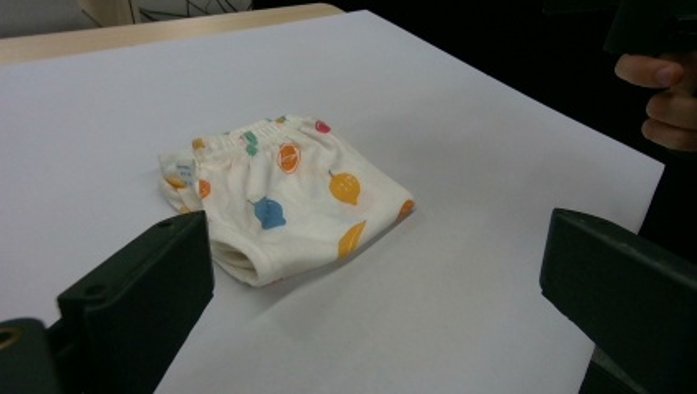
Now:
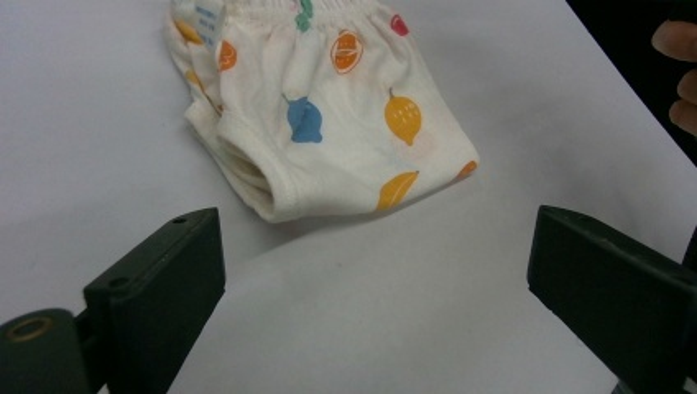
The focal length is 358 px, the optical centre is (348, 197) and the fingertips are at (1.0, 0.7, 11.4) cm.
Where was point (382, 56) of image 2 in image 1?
[316, 151]
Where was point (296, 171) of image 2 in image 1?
[267, 246]
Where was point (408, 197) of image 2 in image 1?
[363, 241]
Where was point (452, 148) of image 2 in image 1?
[390, 196]
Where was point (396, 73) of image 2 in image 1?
[330, 158]
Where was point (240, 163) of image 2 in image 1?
[230, 254]
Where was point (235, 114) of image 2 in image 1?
[217, 222]
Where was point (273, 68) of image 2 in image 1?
[236, 185]
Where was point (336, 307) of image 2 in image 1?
[328, 337]
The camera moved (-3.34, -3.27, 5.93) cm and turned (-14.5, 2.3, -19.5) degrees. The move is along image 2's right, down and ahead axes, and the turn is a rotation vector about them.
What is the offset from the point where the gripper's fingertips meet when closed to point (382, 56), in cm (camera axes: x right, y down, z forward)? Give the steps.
Same point in image 1: (316, 151)
Lens distortion: small
Without the rotation = (316, 151) rotated by (14.5, -2.3, 19.5) degrees = (333, 44)
Shift in x = 333 - 382 = -49 px
Pixels from centre = 333 - 348 = -15 px
Depth = (focal length × move right - pixels from centre × move ahead) / shift = (358 × (-3.34) - (-15) × 5.93) / (-49) = (-1195.72 - (-88.95)) / (-49) = -1106.77 / (-49) = 22.6 cm
Right of the camera = (x - centre x) × depth / focal length = (382 - 348) × 22.6 / 358 = 2.1 cm
Down from the camera = (y - centre y) × depth / focal length = (56 - 197) × 22.6 / 358 = -8.9 cm
From the fingertips = (right, down, depth) - fingertips = (2.1, -8.9, 22.6) - (1.0, 0.7, 11.4) = (1.1, -9.6, 11.2) cm
Would the fingertips close on that exact spot? no
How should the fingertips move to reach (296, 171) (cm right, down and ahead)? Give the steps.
Same point in image 1: (267, 246)
Lens distortion: small
Without the rotation = (267, 246) rotated by (14.5, -2.3, 19.5) degrees = (255, 124)
Shift in y = 124 - 171 = -47 px
Pixels from centre = 124 - 197 = -73 px
Depth = (focal length × move down - pixels from centre × move ahead) / shift = (358 × (-3.27) - (-73) × 5.93) / (-47) = (-1170.66 - (-432.89)) / (-47) = -737.77 / (-47) = 15.7 cm
Right of the camera = (x - centre x) × depth / focal length = (296 - 348) × 15.7 / 358 = -2.3 cm
Down from the camera = (y - centre y) × depth / focal length = (171 - 197) × 15.7 / 358 = -1.1 cm
From the fingertips = (right, down, depth) - fingertips = (-2.3, -1.1, 15.7) - (1.0, 0.7, 11.4) = (-3.3, -1.8, 4.3) cm
Would the fingertips close on that exact spot? no
